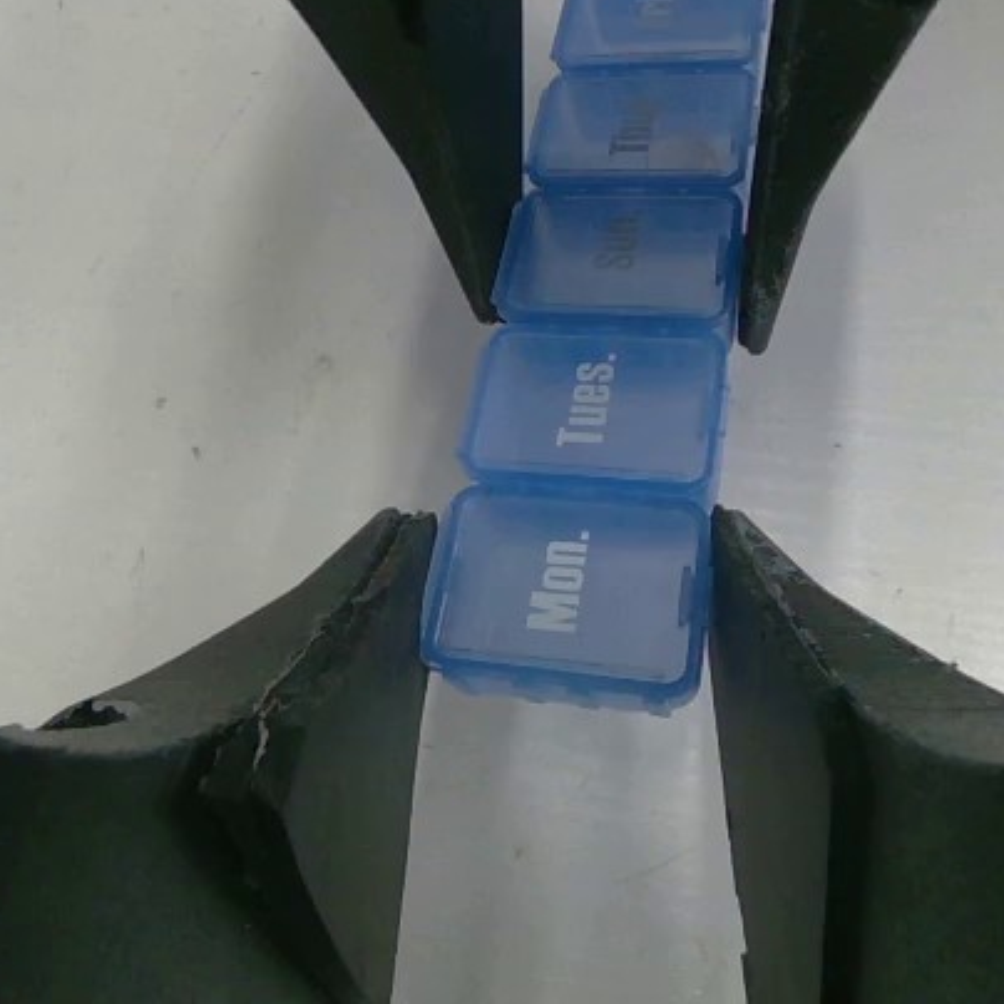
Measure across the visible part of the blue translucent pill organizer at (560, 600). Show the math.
True size ≈ 2.8 cm
Opposite edges: (556, 699), (577, 501)
Size in pixels = √((577 − 556)² + (699 − 501)²) = 199 px
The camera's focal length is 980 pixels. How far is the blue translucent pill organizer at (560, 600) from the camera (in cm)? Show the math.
Depth = focal length × true size ÷ size in pixels = 980 × 2.8 ÷ 199 = 13.8 cm
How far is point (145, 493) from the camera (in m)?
0.22
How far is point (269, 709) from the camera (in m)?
0.07
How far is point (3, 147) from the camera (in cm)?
26.3
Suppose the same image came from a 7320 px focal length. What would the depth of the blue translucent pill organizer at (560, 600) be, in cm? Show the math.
Depth = focal length × true size ÷ size in pixels = 7320 × 2.8 ÷ 199 = 103.0 cm
